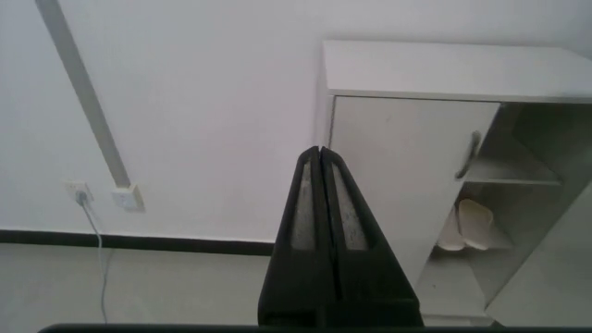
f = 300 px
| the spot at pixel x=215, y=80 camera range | 77.1 cm. |
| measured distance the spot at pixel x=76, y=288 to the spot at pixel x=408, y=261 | 112.4 cm. |
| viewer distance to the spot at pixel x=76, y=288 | 107.1 cm. |
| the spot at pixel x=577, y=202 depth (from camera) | 61.2 cm. |
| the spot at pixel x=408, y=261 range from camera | 72.9 cm. |
